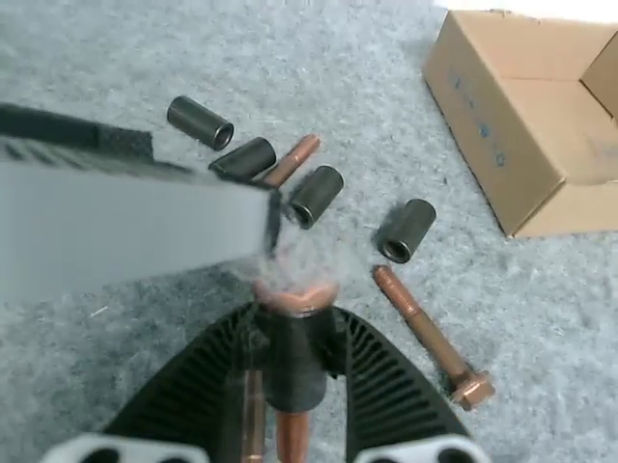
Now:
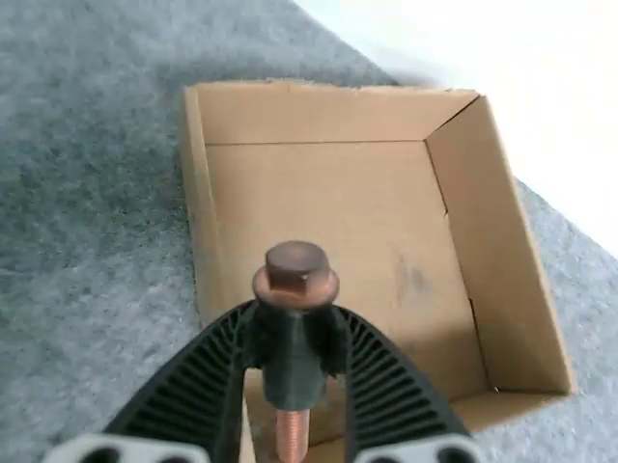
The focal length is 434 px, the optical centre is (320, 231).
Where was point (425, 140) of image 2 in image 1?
[580, 79]
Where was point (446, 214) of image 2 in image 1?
[612, 118]
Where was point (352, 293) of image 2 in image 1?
[560, 154]
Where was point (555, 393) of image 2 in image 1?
out of view
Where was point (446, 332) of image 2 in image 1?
out of view
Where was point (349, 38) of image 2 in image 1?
hidden
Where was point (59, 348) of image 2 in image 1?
[382, 159]
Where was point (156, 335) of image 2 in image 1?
[436, 161]
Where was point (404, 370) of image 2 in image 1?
on the gripper
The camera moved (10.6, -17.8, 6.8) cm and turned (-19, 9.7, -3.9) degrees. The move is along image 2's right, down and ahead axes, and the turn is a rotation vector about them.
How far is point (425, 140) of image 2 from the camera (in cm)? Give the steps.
Same point in image 1: (580, 79)
Lens distortion: small
With the camera's turn undone = (580, 79) rotated by (19, -9.7, 3.9) degrees = (539, -67)
Shift in y = -67 - 140 = -207 px
Pixels from centre = -67 - 231 = -298 px
Depth = (focal length * move down - pixels from centre * move ahead) / shift = (434 * (-17.8) - (-298) * 6.8) / (-207) = (-7725.2 - (-2026.4)) / (-207) = -5698.8 / (-207) = 27.5 cm
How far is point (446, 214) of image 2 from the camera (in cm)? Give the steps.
Same point in image 1: (612, 118)
Lens distortion: small
With the camera's turn undone = (612, 118) rotated by (19, -9.7, 3.9) degrees = (559, -15)
Shift in y = -15 - 214 = -229 px
Pixels from centre = -15 - 231 = -246 px
Depth = (focal length * move down - pixels from centre * move ahead) / shift = (434 * (-17.8) - (-246) * 6.8) / (-229) = (-7725.2 - (-1672.8)) / (-229) = -6052.4 / (-229) = 26.4 cm
